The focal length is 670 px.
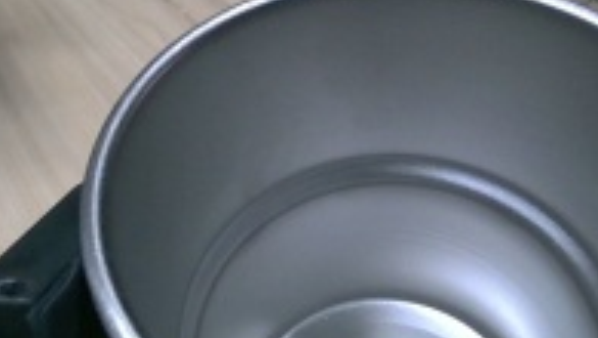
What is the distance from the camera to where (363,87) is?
0.099 metres

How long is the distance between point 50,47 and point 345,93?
371 mm

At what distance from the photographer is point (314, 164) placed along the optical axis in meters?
0.107

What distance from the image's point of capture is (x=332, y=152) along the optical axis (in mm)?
106

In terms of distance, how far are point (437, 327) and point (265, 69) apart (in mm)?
63

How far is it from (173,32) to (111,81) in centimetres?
5.4

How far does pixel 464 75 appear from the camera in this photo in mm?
97

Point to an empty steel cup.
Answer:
(427,262)

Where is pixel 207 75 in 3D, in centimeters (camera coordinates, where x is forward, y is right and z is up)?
(8.8, -1.2, 1.2)

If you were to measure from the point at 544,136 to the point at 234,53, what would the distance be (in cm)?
4.7

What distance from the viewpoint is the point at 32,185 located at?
35.0cm

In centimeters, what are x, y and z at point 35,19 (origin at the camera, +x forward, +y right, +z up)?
(44.9, -17.4, 9.9)

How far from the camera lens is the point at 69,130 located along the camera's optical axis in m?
0.374

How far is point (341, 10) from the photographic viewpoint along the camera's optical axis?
3.58 inches

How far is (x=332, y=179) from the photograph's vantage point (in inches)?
4.36
